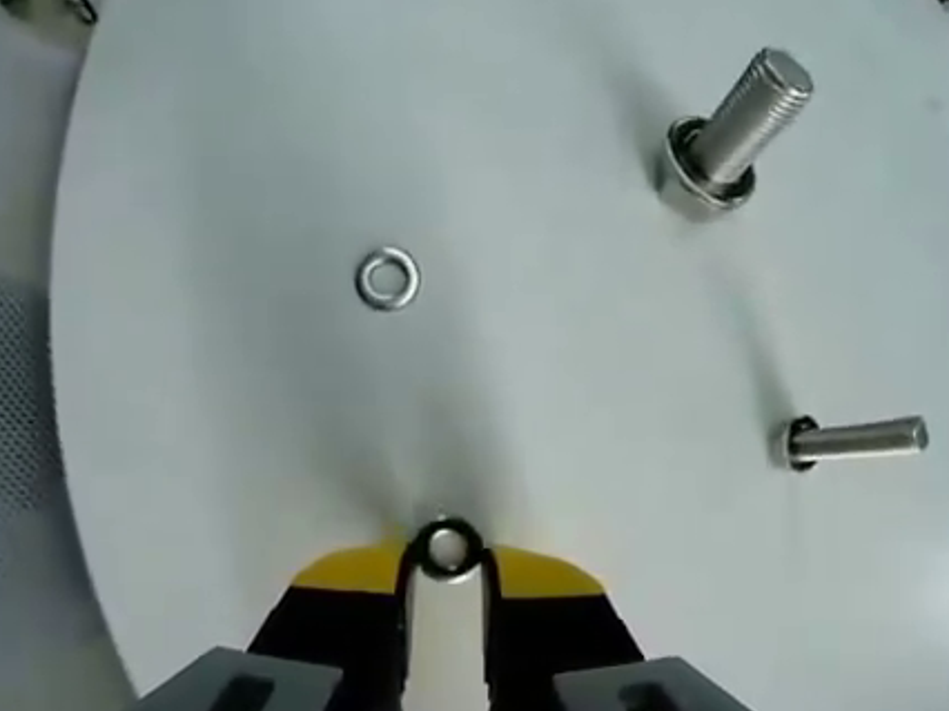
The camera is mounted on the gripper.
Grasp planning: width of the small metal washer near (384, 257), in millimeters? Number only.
18

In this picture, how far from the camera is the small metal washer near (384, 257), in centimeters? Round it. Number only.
14

